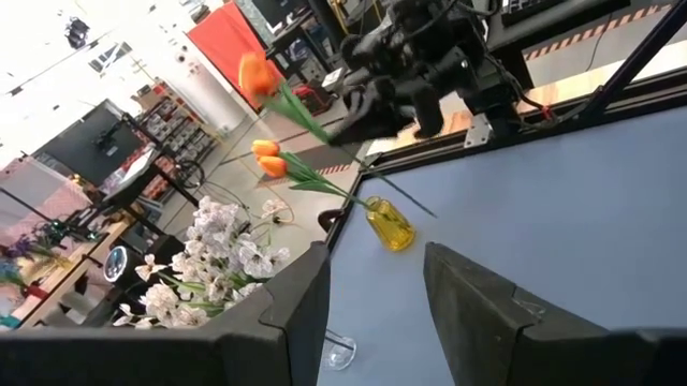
Operator: Please compare the surface at column 101, row 203 and the bloom at column 256, row 78 and say which is nearer to the camera.
Robot: the bloom at column 256, row 78
Operator: is the surface at column 52, row 222 closer than 1.4 metres to the camera
Robot: nope
Operator: Which object lies further away from the lens, the surface at column 18, row 32 or the surface at column 659, row 147?
Robot: the surface at column 18, row 32
Operator: What distance separates the surface at column 101, row 203 from the bloom at column 256, row 78, in meters?
Robot: 3.183 metres
Operator: The surface at column 405, row 287 vs the surface at column 119, row 370: is the first one farther from the camera?
Robot: yep
Operator: Would you say the surface at column 339, row 260 sits under 2 metres away from the camera?
Robot: yep
Operator: what's the real distance the surface at column 52, row 222 to the surface at column 119, row 370
I need it in meters.
Robot: 3.376 metres
Operator: how far apart the surface at column 339, row 260 and the surface at column 18, row 32
I need it in meters.
Robot: 5.319 metres
